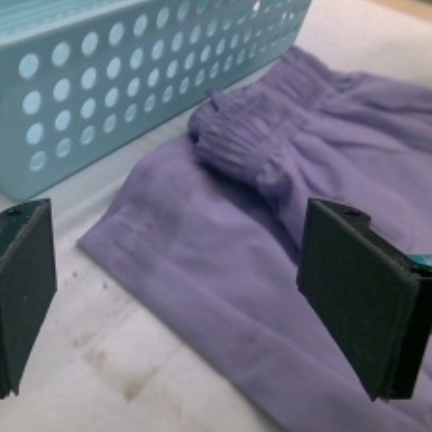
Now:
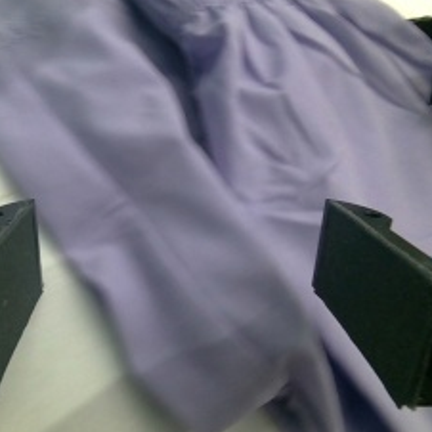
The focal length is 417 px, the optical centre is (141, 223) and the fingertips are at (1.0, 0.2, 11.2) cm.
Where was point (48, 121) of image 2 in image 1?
[190, 283]
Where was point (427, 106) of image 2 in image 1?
out of view
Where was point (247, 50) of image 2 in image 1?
[306, 175]
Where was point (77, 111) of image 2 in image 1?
[207, 270]
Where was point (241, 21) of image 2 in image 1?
[295, 156]
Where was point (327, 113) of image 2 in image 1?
[388, 198]
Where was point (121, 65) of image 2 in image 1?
[226, 227]
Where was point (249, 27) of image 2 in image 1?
[301, 156]
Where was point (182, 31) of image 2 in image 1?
[257, 182]
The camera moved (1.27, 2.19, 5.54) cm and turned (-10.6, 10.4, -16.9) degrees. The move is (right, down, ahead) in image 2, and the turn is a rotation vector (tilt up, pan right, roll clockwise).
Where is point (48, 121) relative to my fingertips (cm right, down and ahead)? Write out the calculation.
Same point in image 1: (190, 283)
Lens distortion: small
With the camera's turn undone = (190, 283) rotated by (10.6, -10.4, 16.9) degrees = (107, 207)
Disparity in y = 207 - 121 = 86 px
Pixels from centre = 207 - 223 = -16 px
Depth = (focal length * move down - pixels from centre * move ahead) / disparity = (417 * 2.19 - (-16) * 5.54) / 86 = (913.23 - (-88.64)) / 86 = 1001.87 / 86 = 11.6 cm
Right of the camera = (x - centre x) * depth / focal length = (48 - 141) * 11.6 / 417 = -2.6 cm
Down from the camera = (y - centre y) * depth / focal length = (121 - 223) * 11.6 / 417 = -2.8 cm
Offset = (right, down, depth) - fingertips = (-2.6, -2.8, 11.6) - (1.0, 0.2, 11.2) = (-3.6, -3.0, 0.4) cm
Would the fingertips close on that exact spot? no
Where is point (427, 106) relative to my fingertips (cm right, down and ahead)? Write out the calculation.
Same point in image 1: out of view, so can't triangulate
Depth ~ 21.3 cm
Right of the camera ~ 14.8 cm
Down from the camera ~ -6.1 cm
Offset = (right, down, depth) - fingertips = (14.8, -6.1, 21.3) - (1.0, 0.2, 11.2) = (13.8, -6.3, 10.1) cm
Would the fingertips close on that exact spot? no
